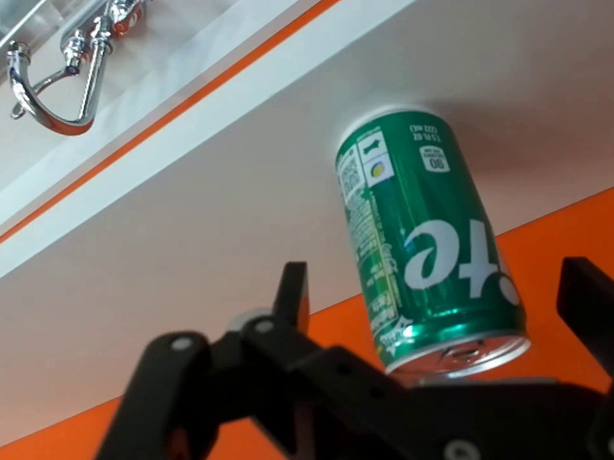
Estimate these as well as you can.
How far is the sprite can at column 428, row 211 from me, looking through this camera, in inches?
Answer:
It's 6.6in away.
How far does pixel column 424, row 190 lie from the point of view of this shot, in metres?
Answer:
Around 0.171m.
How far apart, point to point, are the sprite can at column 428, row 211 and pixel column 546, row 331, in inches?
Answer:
The distance is about 7.2in.
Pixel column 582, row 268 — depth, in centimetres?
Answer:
About 14.0cm from the camera.
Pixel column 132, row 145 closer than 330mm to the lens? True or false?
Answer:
false
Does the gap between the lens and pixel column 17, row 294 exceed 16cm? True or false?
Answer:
true
